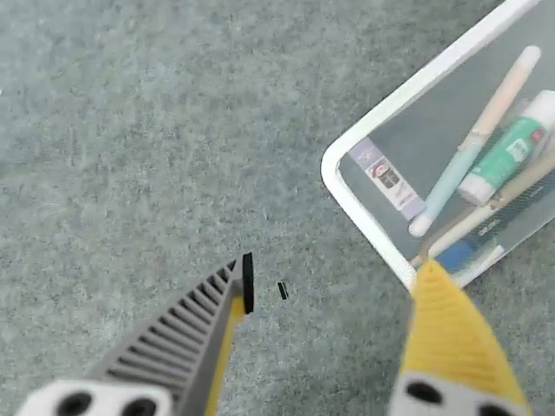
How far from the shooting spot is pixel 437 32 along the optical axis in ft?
0.869

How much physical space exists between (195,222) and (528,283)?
23.1 centimetres

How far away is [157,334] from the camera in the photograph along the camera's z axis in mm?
91

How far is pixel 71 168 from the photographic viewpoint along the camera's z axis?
0.260m

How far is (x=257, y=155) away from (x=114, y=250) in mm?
115

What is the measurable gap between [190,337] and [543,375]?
29.2 cm

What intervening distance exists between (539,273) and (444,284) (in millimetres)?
208

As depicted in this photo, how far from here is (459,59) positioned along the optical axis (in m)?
0.265

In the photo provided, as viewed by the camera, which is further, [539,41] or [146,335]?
[539,41]

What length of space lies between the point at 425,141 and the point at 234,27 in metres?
0.148

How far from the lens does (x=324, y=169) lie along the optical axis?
26.5cm

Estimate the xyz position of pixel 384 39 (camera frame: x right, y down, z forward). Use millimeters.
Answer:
(71, -112, 264)

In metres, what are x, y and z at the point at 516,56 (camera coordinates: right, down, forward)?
(0.160, -0.102, 0.268)

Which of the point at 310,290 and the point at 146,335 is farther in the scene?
the point at 310,290

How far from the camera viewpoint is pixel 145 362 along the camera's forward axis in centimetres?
8.2

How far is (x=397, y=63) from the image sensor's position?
0.869ft

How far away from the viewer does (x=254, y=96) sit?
0.262 metres

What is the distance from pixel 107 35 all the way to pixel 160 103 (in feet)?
0.182

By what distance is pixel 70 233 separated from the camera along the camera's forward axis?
0.262 m

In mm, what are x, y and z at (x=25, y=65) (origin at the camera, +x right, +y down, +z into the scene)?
(-166, -93, 256)

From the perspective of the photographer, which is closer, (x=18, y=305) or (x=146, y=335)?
(x=146, y=335)
